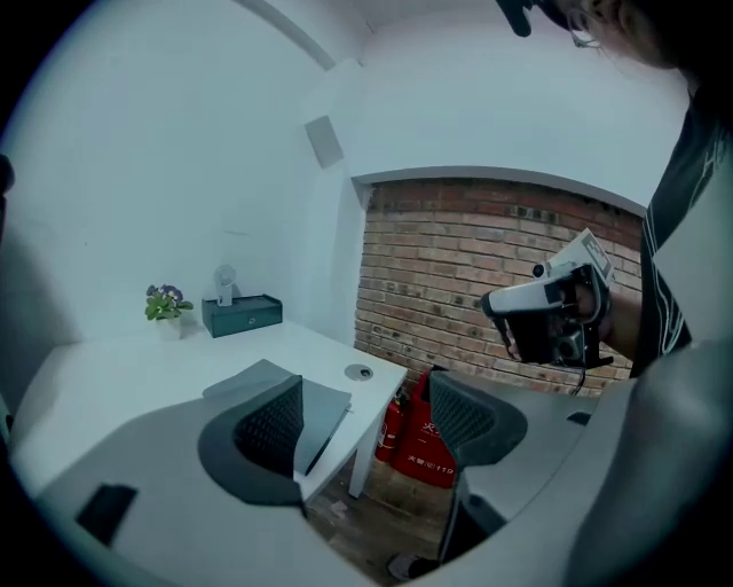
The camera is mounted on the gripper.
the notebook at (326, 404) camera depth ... 252 mm
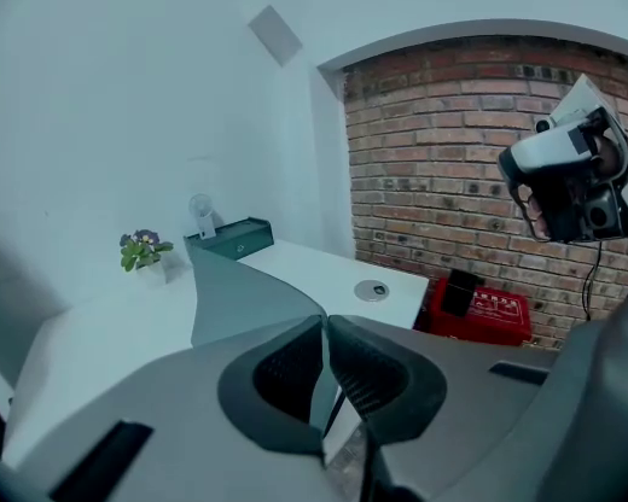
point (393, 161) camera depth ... 613 mm
